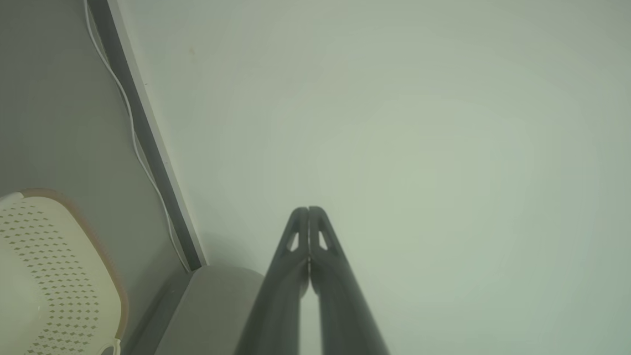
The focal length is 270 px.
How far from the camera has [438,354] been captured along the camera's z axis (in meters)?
1.131

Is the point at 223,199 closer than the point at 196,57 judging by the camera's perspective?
No

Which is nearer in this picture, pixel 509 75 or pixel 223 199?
pixel 509 75

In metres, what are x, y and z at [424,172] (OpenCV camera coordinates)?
(0.310, -0.014, 0.763)

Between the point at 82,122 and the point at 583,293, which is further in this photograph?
the point at 583,293

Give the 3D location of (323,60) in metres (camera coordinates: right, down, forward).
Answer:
(0.021, -0.275, 0.648)

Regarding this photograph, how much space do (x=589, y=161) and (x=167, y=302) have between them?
1.231 meters

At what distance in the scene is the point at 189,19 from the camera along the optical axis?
24.61 inches

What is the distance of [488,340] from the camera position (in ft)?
3.450

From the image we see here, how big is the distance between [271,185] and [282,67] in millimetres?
329

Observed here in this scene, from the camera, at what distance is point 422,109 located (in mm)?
687

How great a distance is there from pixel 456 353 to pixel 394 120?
3.567 feet

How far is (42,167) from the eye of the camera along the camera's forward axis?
47.9cm

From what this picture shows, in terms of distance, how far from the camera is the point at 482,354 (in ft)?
3.610

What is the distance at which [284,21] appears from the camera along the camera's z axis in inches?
24.25

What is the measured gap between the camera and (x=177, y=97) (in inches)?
27.95

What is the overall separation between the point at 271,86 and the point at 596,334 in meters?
1.560
